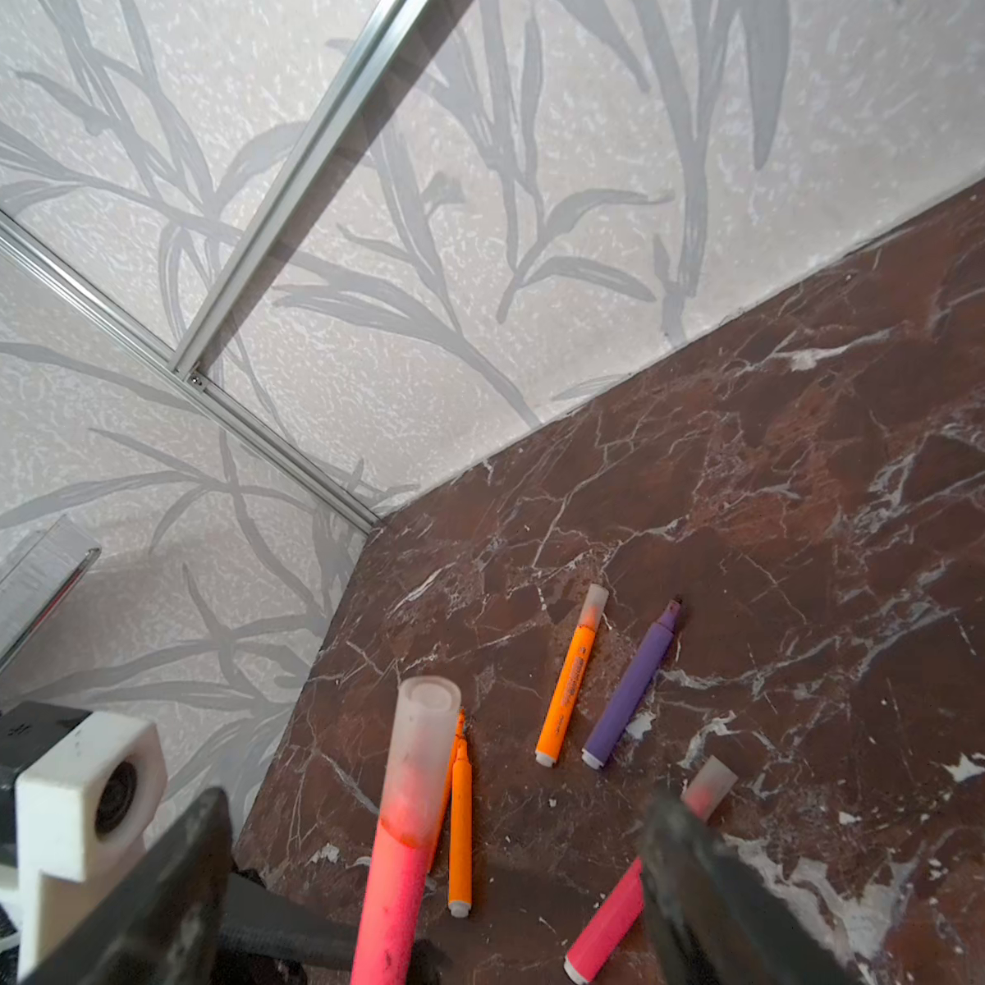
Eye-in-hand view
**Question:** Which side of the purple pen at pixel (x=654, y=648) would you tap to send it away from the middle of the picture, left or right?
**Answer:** left

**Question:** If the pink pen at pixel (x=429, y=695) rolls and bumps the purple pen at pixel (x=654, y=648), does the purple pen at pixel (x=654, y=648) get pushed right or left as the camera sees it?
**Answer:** right

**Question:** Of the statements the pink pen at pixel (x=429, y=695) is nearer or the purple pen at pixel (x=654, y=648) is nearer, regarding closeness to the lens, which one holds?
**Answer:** the pink pen is nearer

